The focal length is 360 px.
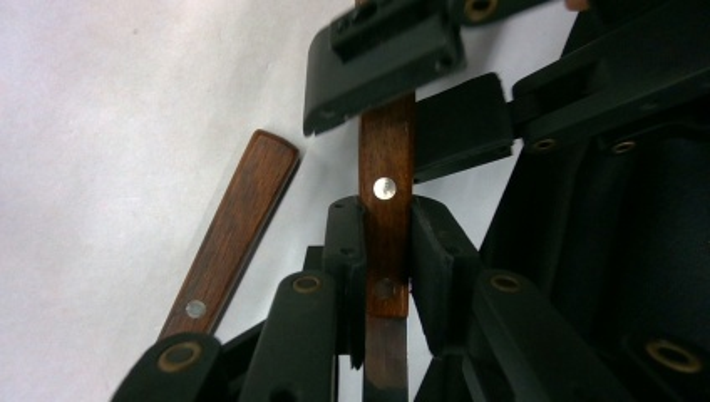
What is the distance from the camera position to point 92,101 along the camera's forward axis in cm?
11.4

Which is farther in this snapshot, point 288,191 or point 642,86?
point 288,191

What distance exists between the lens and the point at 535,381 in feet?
0.148

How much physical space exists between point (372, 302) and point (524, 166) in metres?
0.150

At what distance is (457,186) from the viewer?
0.143 m

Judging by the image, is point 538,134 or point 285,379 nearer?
point 285,379

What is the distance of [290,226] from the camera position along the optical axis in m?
0.130

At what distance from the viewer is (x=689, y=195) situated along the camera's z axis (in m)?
0.189

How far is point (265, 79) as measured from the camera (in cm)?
12.4

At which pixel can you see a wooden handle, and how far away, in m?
[385, 159], 0.084 m

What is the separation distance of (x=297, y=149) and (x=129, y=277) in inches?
2.76

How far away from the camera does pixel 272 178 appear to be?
11.9cm

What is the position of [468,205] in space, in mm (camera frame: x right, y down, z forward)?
(45, 1, 144)

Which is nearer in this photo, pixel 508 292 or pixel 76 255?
pixel 508 292

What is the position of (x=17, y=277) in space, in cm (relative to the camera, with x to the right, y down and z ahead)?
(-10.6, 2.4, 11.3)

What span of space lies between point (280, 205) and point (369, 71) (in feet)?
0.215

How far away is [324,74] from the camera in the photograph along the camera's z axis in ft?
0.280

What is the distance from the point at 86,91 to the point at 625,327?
262mm
